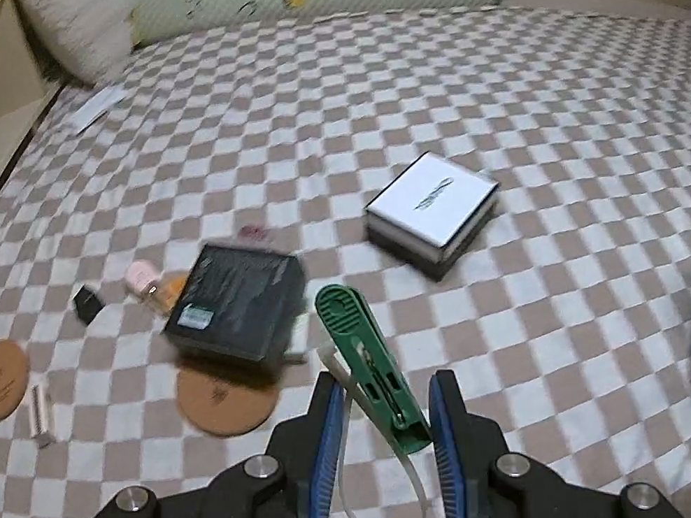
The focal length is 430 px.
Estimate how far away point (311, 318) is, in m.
0.40
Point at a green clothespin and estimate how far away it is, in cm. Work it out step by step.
Position in the image: (396, 415)
Edge pixels: (330, 284), (414, 452)
Size in pixels = sqrt((414 - 330)^2 + (452 - 284)^2) = 188 px
True size: about 5.7 cm
Depth = focal length * true size / size in pixels = 430 * 5.7 / 188 = 13.0 cm
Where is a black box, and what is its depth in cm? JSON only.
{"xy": [240, 302], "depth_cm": 34.0}
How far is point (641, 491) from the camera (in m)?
0.06
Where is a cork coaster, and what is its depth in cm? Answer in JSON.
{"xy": [217, 403], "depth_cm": 33.6}
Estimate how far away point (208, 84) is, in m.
0.65
